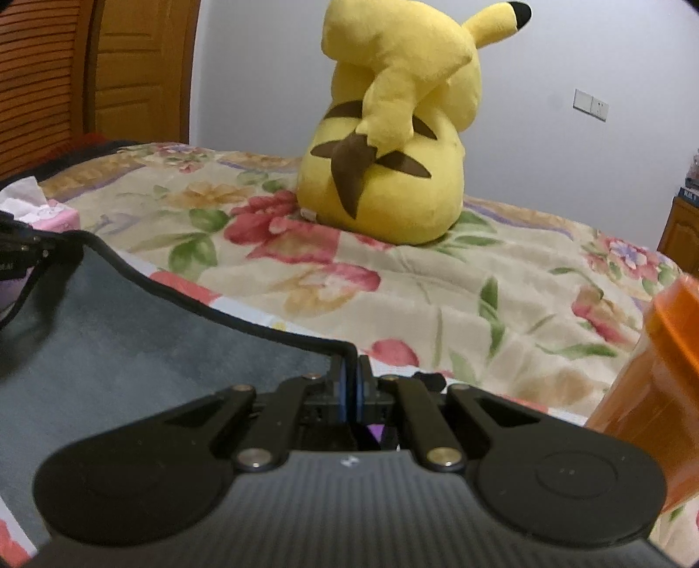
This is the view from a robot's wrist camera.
**Depth ordering question: the surface at <369, 344> in front of the surface at <259, 501> relative to the camera? True or false?**
false

**How far is it from the surface at <81, 306> over to the surface at <581, 268>?**
64.0 centimetres

**Compute the depth of the surface at <184, 232> in camera coordinates.**
37.4 centimetres

**Depth reading at the surface at <581, 268>?**
44.3 centimetres

**Now find how far the surface at <369, 344> is from the surface at <260, 95>.**
156.3 centimetres

**What distance is the surface at <81, 306> from the camera at?**
17.0 centimetres

**Check which of the surface at <400, 349> and the surface at <260, 95> is farther from the camera.**
the surface at <260, 95>

